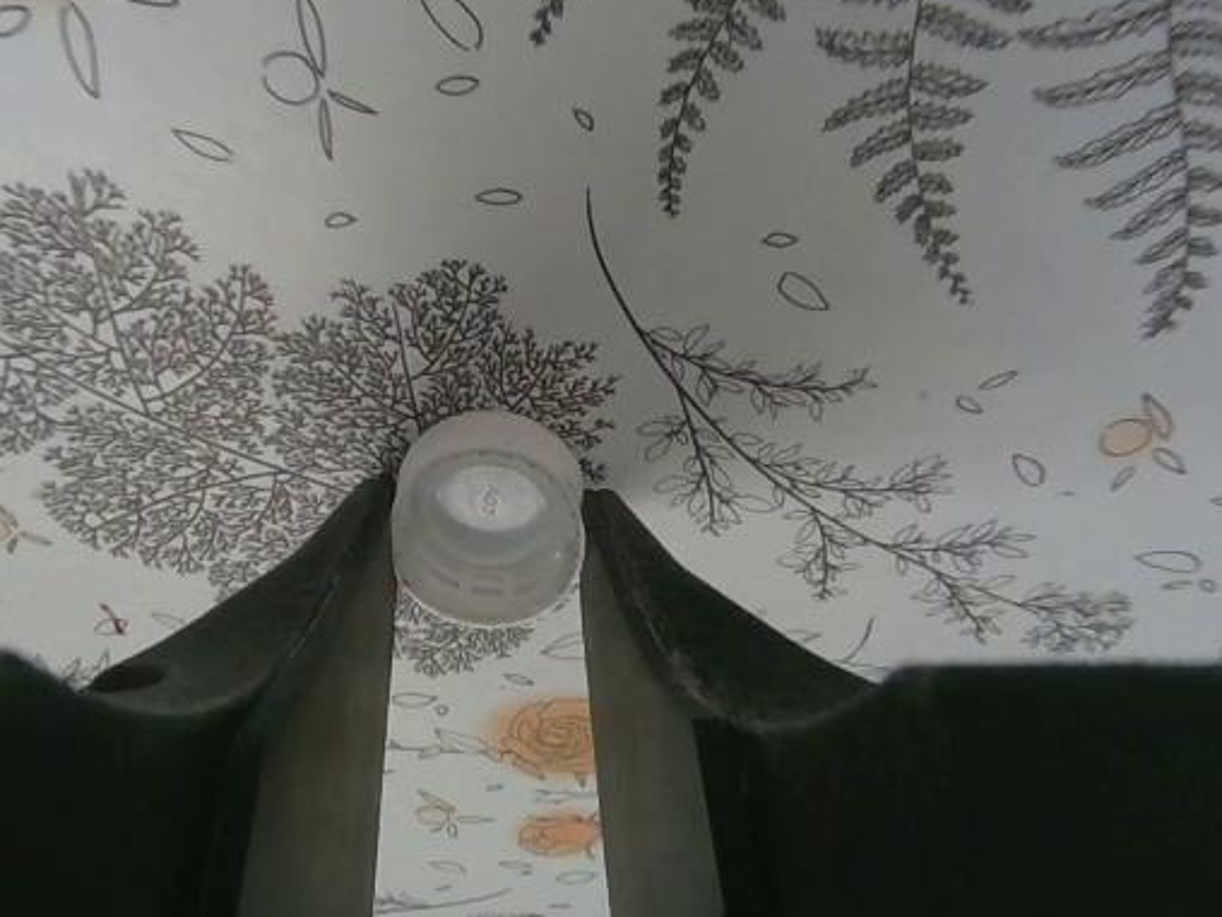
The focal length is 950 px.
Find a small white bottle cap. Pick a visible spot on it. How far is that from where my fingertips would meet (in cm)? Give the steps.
Where the fingertips would meet: pixel (491, 505), depth ≈ 14.9 cm
Small white bottle cap: pixel (489, 484), depth ≈ 14.1 cm
Forward = object depth − fingertip depth = 14.1 − 14.9 = -0.8 cm
Right of the fingertips ≈ 0.0 cm
Down from the fingertips ≈ -0.4 cm
Distance = √(forward² + right² + down²) = √((-0.8)² + 0.0² + (-0.4)²) = 0.9 cm
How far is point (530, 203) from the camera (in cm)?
12.3
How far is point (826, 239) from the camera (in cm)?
12.5
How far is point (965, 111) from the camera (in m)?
0.114
